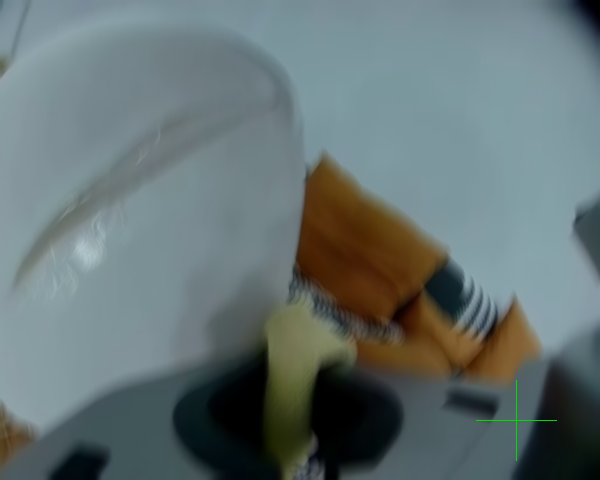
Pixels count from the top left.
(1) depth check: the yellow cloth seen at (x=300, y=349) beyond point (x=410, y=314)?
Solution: nope
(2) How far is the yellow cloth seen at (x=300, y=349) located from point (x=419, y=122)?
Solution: 31.3 inches
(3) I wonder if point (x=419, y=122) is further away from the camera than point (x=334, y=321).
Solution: yep
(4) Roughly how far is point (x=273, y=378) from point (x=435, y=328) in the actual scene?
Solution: 24.8 inches
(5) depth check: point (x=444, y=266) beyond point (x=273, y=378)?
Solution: yep
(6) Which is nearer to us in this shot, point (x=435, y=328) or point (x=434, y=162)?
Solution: point (x=435, y=328)
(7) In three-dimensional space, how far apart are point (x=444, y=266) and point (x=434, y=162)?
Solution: 14.5 inches
